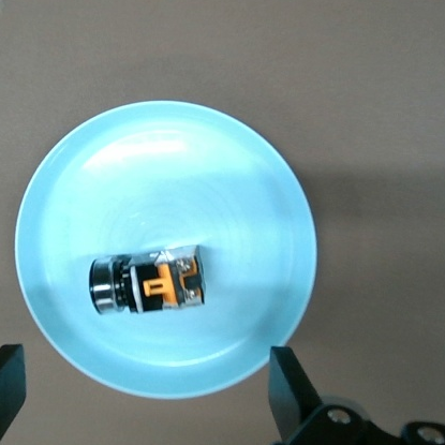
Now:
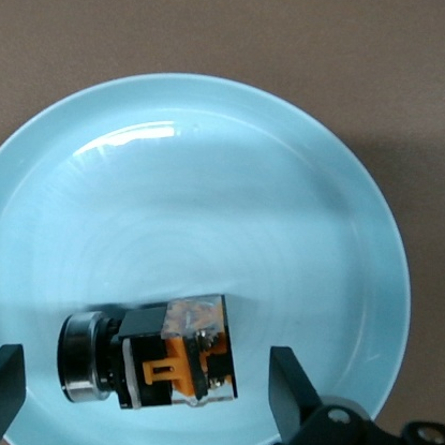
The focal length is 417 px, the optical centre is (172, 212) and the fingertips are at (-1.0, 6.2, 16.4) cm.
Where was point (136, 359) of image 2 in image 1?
[139, 280]
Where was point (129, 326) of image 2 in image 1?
[134, 261]
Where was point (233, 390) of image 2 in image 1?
[201, 299]
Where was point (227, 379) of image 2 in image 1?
[197, 291]
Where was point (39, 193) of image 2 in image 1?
[74, 180]
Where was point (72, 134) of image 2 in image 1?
[97, 141]
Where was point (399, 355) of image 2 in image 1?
[307, 295]
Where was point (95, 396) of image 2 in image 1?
[115, 309]
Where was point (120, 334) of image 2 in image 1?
[129, 264]
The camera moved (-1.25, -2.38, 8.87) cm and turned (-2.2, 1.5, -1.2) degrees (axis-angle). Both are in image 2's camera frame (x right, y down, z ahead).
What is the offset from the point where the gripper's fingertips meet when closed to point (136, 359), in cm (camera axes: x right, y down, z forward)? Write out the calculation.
Same point in image 1: (139, 280)
Lens distortion: small
Without the rotation = (139, 280) rotated by (2.2, -1.5, 1.2) degrees = (127, 263)
Shift in y = 263 - 359 = -96 px
Pixels from centre = 263 - 212 = 51 px
Depth = (focal length · move down - pixels from centre · move ahead) / shift = (417 · (-2.38) - 51 · 8.87) / (-96) = (-992.46 - 452.37) / (-96) = -1444.83 / (-96) = 15.1 cm
Right of the camera = (x - centre x) · depth / focal length = (136 - 172) · 15.1 / 417 = -1.3 cm
Down from the camera = (y - centre y) · depth / focal length = (359 - 212) · 15.1 / 417 = 5.3 cm
From the fingertips = (right, down, depth) - fingertips = (-1.3, 5.3, 15.1) - (-1.0, 6.2, 16.4) = (-0.3, -0.9, -1.3) cm
Between the fingers? maybe
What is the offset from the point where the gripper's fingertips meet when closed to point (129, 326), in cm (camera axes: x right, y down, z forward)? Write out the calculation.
Same point in image 1: (134, 261)
Lens distortion: small
Without the rotation = (134, 261) rotated by (2.2, -1.5, 1.2) degrees = (122, 244)
Shift in y = 244 - 326 = -82 px
Pixels from centre = 244 - 212 = 32 px
Depth = (focal length · move down - pixels from centre · move ahead) / shift = (417 · (-2.38) - 32 · 8.87) / (-82) = (-992.46 - 283.84) / (-82) = -1276.3 / (-82) = 15.6 cm
Right of the camera = (x - centre x) · depth / focal length = (129 - 172) · 15.6 / 417 = -1.6 cm
Down from the camera = (y - centre y) · depth / focal length = (326 - 212) · 15.6 / 417 = 4.3 cm
From the fingertips = (right, down, depth) - fingertips = (-1.6, 4.3, 15.6) - (-1.0, 6.2, 16.4) = (-0.6, -1.9, -0.8) cm
Between the fingers? no
